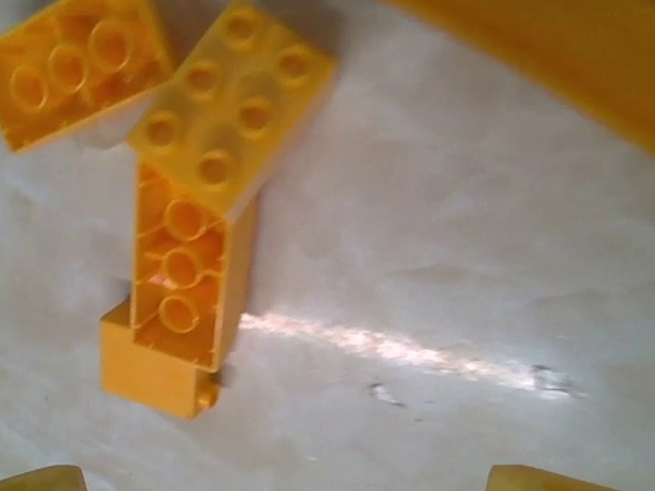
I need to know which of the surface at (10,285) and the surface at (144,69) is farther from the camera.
the surface at (10,285)
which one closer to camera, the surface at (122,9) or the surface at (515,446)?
the surface at (122,9)
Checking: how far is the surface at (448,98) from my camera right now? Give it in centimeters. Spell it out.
sixteen centimetres
